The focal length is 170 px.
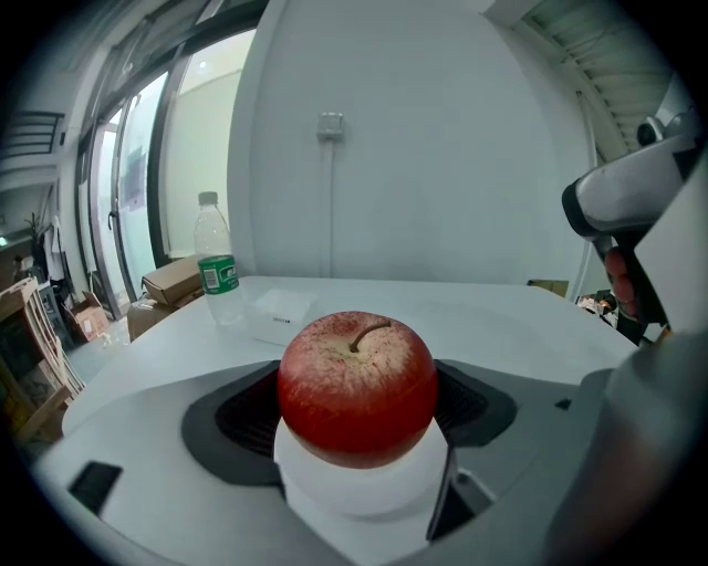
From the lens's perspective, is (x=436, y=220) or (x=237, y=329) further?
(x=436, y=220)

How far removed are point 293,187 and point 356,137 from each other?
26.6 cm

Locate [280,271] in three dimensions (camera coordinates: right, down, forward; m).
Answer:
(-0.280, -0.036, 0.586)

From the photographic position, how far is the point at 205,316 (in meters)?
0.272

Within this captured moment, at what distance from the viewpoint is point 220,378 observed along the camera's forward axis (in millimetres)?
61

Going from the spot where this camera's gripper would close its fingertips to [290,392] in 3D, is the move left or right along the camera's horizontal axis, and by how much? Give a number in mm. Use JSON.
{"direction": "left", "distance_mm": 39}

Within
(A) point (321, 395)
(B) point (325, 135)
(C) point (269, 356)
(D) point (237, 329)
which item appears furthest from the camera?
(B) point (325, 135)

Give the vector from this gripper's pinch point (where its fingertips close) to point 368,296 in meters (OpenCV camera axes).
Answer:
(0.022, -0.016, 0.280)

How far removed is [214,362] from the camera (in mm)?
176

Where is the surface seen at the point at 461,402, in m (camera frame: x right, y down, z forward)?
(0.051, 0.059, 0.062)

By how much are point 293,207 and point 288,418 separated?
22.76 inches

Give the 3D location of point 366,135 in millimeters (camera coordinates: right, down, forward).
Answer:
(34, -479, 446)

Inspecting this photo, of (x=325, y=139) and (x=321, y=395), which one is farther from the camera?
(x=325, y=139)

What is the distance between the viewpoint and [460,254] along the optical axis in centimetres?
56.1

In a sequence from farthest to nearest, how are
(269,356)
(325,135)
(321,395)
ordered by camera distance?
(325,135), (269,356), (321,395)

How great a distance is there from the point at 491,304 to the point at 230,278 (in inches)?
22.06

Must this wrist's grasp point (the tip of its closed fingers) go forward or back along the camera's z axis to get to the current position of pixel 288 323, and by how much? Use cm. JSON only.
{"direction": "forward", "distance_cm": 9.5}

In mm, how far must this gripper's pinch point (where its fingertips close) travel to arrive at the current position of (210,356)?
236

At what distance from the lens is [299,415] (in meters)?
0.061

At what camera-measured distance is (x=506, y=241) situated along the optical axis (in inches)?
21.02

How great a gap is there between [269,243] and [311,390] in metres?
0.595

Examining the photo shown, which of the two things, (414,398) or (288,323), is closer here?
(414,398)

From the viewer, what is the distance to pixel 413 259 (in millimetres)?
574

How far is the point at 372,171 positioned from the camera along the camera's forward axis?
0.490 metres

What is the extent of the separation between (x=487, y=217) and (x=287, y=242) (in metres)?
0.743

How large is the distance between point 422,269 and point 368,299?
0.305 meters

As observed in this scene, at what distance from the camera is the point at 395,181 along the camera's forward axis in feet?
1.637
